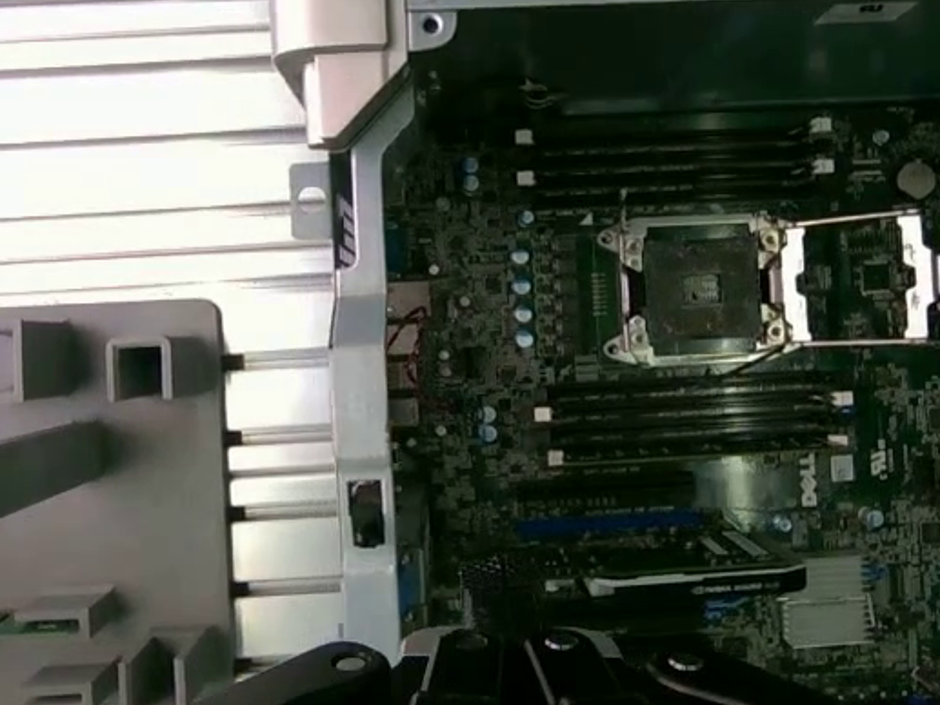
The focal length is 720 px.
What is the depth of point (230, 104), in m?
0.39
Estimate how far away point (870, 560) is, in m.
0.36
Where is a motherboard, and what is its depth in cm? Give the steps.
Location: (680, 344)
Opposite edges: (676, 124), (692, 632)
Apparent size = sqrt((692 - 676)**2 + (632 - 124)**2) = 508 px
Real size ~ 25.6 cm
Depth = focal length * real size / apparent size = 720 * 25.6 / 508 = 36.3 cm
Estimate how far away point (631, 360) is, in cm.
36.3
